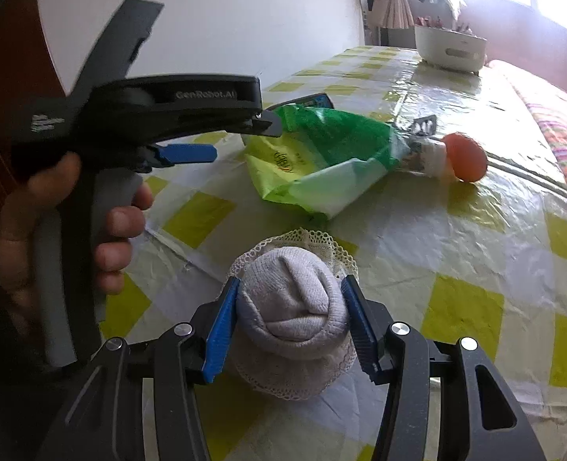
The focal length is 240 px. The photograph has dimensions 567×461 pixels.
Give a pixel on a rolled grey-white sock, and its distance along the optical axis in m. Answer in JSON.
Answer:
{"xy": [295, 313], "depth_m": 0.092}

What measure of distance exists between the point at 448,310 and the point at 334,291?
0.262 feet

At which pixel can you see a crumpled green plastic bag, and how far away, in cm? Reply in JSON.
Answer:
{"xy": [320, 159], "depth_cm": 18.8}

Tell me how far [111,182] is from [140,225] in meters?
0.03

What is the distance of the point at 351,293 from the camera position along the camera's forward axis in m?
0.10

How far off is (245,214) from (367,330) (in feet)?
0.48

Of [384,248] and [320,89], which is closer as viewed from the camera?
[384,248]

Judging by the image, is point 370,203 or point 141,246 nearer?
point 370,203

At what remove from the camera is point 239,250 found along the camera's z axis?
0.18 metres

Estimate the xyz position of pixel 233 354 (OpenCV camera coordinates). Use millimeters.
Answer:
(-24, 60, 104)

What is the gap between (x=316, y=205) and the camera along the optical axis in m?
0.15

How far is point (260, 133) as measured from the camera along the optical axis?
0.15 metres

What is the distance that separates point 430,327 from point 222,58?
710 millimetres

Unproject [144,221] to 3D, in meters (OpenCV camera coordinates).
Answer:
(-0.080, -0.005, 0.123)

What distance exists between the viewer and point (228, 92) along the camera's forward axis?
0.315 feet

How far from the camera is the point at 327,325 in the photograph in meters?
0.09

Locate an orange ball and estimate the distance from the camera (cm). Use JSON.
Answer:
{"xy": [466, 157], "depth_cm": 16.0}

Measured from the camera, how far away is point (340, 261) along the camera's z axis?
0.12m

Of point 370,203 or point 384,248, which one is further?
point 370,203

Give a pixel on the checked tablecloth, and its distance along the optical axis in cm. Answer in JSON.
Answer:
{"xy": [466, 309], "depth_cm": 10.9}

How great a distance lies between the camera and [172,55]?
0.42m
